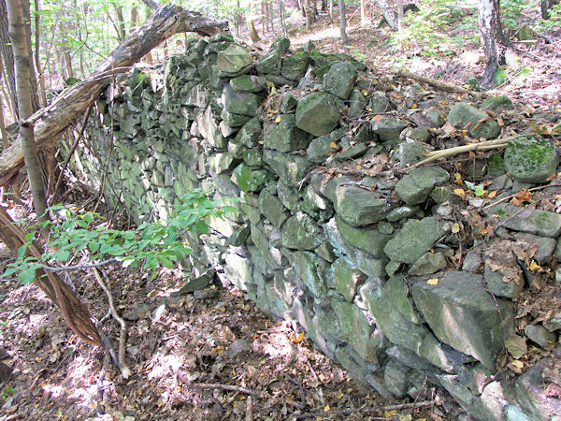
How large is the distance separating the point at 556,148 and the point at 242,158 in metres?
2.17

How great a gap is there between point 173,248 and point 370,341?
133cm

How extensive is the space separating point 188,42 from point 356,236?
2739 mm

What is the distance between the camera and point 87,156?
709 cm

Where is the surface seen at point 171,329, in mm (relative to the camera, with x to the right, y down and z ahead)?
(-1027, 1125, 3459)

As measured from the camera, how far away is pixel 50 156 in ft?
15.5

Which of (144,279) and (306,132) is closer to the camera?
(306,132)

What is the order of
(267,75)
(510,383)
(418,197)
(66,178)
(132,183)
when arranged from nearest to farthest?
(510,383), (418,197), (267,75), (132,183), (66,178)

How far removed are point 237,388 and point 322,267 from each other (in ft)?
3.60

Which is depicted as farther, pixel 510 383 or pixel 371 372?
pixel 371 372

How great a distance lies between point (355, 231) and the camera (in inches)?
82.0

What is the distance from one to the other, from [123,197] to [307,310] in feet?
15.0

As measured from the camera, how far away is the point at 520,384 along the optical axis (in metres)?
1.48

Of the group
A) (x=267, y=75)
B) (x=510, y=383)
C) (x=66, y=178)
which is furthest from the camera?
(x=66, y=178)

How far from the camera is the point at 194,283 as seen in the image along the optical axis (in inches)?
155

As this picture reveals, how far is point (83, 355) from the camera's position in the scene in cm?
349

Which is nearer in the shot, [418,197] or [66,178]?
[418,197]

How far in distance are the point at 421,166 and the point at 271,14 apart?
52.6 ft

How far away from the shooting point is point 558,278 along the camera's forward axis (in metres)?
1.51

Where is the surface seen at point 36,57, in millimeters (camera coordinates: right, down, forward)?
(-2768, -1738, 4168)

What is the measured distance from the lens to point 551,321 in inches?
57.0

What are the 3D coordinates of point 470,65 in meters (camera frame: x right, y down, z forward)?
(2.92, -2.23, 5.63)

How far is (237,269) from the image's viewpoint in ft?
12.1
